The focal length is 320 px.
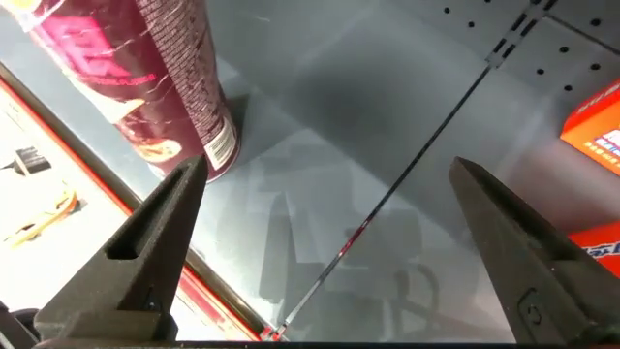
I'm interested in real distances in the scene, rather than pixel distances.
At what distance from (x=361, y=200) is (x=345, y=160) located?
0.035 metres

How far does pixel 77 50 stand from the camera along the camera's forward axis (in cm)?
10.9

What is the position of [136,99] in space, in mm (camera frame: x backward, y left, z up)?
(-135, 74, 32)

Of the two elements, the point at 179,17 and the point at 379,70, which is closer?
the point at 179,17

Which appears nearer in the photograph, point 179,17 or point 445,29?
point 179,17

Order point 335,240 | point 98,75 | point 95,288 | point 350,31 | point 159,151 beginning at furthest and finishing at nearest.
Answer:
point 350,31, point 335,240, point 159,151, point 98,75, point 95,288

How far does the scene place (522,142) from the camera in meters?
0.270

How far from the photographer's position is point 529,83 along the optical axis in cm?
28.9

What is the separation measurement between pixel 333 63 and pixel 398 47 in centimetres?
6.5

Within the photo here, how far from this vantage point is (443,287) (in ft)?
0.738

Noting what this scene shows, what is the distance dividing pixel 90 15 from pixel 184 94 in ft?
0.173

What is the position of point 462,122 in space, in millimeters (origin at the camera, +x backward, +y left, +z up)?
(-274, -134, 45)

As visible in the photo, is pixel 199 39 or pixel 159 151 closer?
pixel 199 39

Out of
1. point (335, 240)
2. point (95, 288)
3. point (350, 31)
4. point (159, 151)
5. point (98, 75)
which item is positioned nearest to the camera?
point (95, 288)

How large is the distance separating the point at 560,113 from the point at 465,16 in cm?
12.2

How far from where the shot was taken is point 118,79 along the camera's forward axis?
0.404 feet

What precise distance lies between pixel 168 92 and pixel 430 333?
0.218 m

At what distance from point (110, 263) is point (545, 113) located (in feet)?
1.111

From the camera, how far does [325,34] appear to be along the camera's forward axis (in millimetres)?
298

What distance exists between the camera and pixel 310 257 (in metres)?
0.227

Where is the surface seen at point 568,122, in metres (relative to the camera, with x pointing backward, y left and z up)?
(-0.268, -0.223, 0.044)

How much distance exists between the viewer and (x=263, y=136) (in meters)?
0.260

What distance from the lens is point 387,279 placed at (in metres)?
0.224
